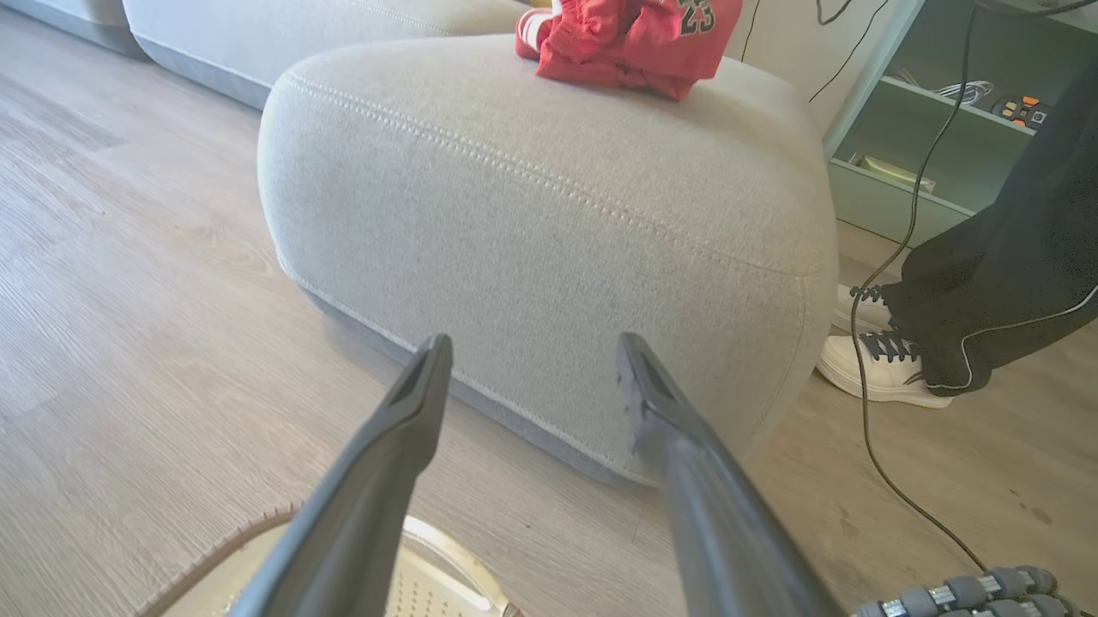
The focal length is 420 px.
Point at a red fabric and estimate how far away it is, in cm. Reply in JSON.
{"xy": [630, 44], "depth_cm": 37.6}
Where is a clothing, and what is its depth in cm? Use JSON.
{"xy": [992, 294], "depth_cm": 59.3}
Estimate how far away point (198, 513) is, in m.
0.383
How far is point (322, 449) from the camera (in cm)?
45.8
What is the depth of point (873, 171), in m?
1.329
